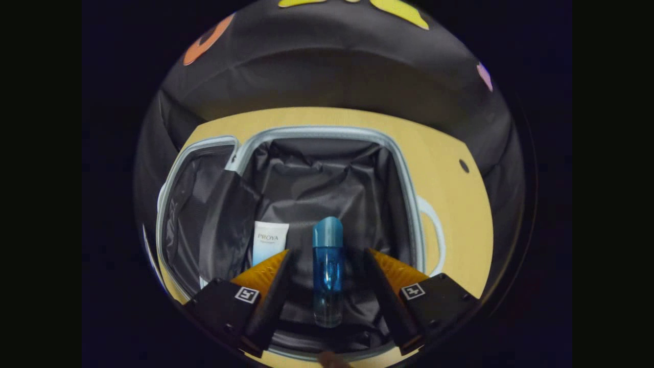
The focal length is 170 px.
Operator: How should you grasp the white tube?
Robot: Gently, without squeezing out its contents.
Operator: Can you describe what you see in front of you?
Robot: An open case with a black lining sits on a light wooden table, with a white tube inside it and a blue bottle between two gripper fingers.
Operator: Tell me how far into the scene the suitcase located at (409, 194) sits, measured from the camera. [mm] No need to be exact. Just the number.
Robot: 169
Operator: I need to know which is nearer the camera, the spot at pixel (323, 173) or the spot at pixel (409, 134).
Robot: spot at pixel (323, 173)
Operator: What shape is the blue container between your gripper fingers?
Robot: It is a tall, slim cylinder with a slanted top.
Operator: Estimate the distance that separates the wooden table located at (459, 204) and the suitcase located at (409, 194). [mm] No need to be exact. Just the number.
Robot: 221
